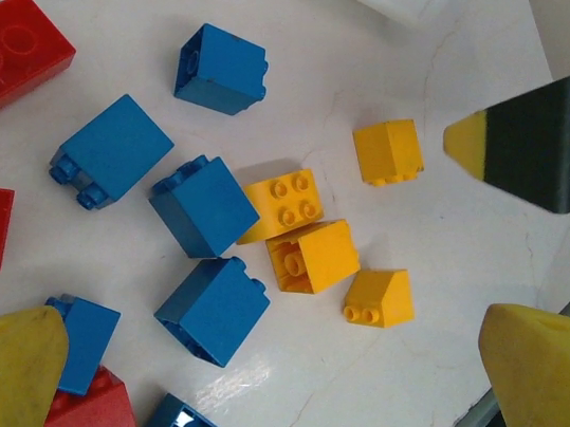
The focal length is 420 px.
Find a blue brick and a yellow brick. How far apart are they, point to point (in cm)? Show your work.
Blue brick: pixel (117, 147), depth ≈ 17.8 cm
Yellow brick: pixel (387, 146), depth ≈ 28.3 cm
Offset across the image ≈ 14.6 cm
Depth offset = 28.3 - 17.8 = 10.5 cm
Distance = √(offset across the image² + depth offset²) = √(14.6² + 10.5²) = 18.0 cm
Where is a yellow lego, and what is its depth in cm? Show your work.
Position in the image: (287, 202)
Edges: (266, 180), (282, 232)
Apparent size = √((282 - 266)² + (232 - 180)²) = 54 px
Actual size ≈ 3.1 cm
Distance from the camera = focal length × actual size / apparent size = 420 × 3.1 / 54 = 24.1 cm
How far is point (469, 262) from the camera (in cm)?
36.1
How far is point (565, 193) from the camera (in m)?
0.18
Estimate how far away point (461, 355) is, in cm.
33.2
